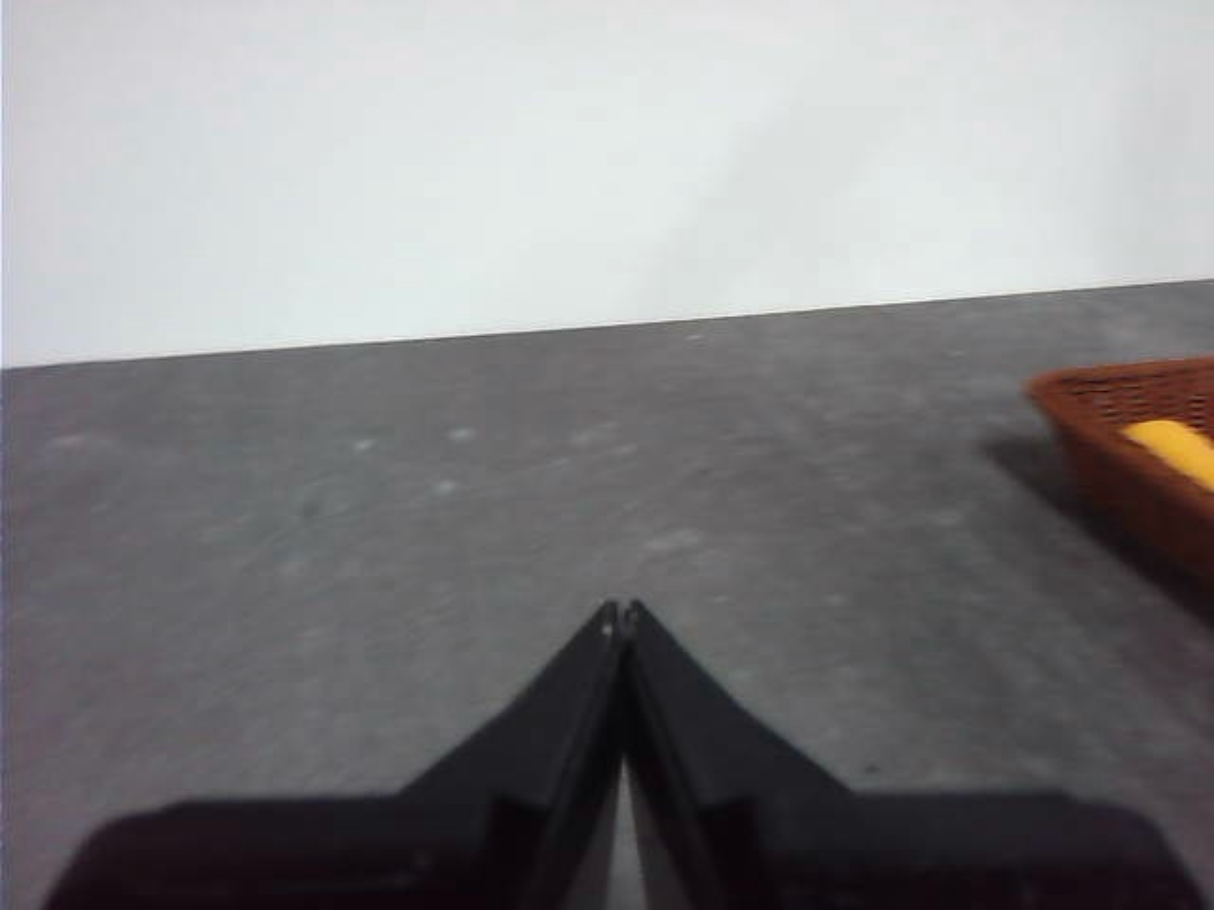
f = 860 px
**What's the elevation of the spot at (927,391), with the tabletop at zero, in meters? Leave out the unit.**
0.000

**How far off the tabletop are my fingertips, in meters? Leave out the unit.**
0.173

